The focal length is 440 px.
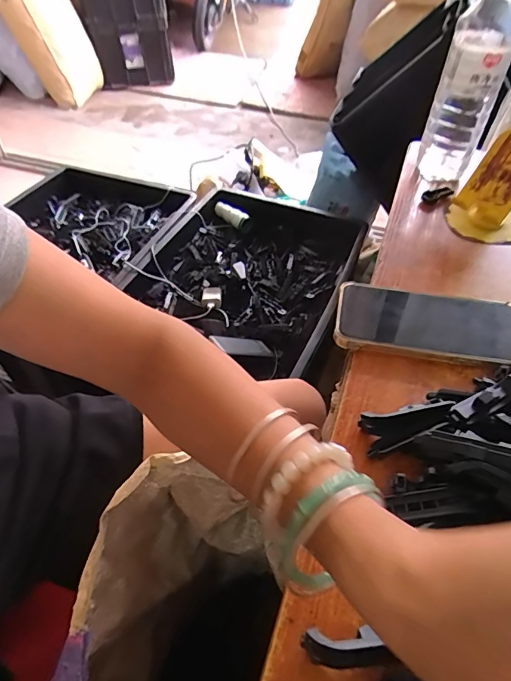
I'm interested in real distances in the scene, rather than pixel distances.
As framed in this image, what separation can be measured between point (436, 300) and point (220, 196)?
0.857 m

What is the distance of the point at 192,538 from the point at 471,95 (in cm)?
59.0

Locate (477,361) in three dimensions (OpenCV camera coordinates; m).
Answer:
(0.191, 0.019, 0.376)

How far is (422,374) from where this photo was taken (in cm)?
37.4

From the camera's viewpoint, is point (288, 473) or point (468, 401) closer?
point (288, 473)

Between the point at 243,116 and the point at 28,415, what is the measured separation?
2.189 meters

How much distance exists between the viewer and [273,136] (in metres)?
2.220

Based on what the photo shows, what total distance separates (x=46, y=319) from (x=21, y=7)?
269.6 cm

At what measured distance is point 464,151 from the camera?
57.8 centimetres

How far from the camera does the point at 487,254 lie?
500mm

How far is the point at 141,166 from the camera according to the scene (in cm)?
208.0

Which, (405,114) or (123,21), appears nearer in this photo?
(405,114)

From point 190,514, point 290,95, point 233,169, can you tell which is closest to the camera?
point 190,514

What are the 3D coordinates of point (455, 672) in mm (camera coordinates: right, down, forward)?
(59, 98, 120)

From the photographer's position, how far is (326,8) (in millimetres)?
2425

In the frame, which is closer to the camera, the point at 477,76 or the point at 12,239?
the point at 12,239

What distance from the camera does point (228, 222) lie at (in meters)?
1.134

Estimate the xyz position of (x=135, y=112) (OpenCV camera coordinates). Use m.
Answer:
(-0.650, -1.218, 2.472)

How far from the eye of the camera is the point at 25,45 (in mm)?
2288

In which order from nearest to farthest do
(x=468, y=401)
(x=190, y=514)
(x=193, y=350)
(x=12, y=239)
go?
1. (x=12, y=239)
2. (x=193, y=350)
3. (x=468, y=401)
4. (x=190, y=514)

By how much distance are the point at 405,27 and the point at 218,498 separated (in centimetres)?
186.6

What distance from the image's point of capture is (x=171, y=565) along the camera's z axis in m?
0.389

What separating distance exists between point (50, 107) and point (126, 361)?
2.581 metres
